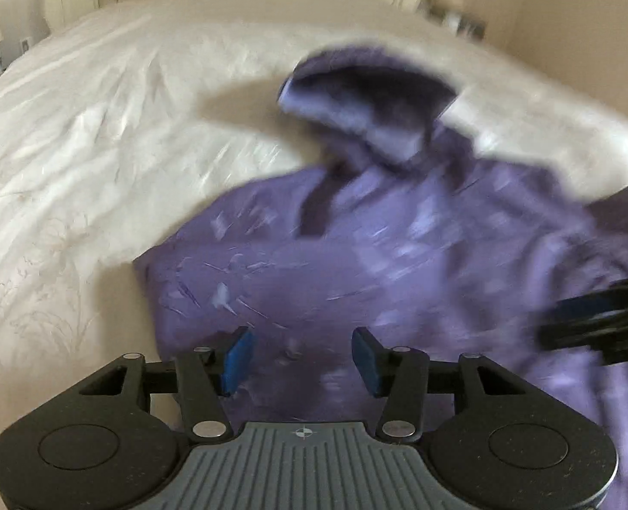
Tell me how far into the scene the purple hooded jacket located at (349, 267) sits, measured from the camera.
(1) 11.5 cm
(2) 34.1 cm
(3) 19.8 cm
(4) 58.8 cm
(3)
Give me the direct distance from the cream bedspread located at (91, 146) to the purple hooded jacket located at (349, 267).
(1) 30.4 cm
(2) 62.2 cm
(1)
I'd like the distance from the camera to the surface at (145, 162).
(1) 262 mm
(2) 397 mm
(1)
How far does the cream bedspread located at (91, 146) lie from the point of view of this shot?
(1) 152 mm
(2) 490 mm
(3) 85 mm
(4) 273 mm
(4)
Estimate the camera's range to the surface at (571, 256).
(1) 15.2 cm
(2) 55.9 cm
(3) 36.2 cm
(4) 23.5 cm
(4)
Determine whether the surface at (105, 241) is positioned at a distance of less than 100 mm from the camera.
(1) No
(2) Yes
(1)
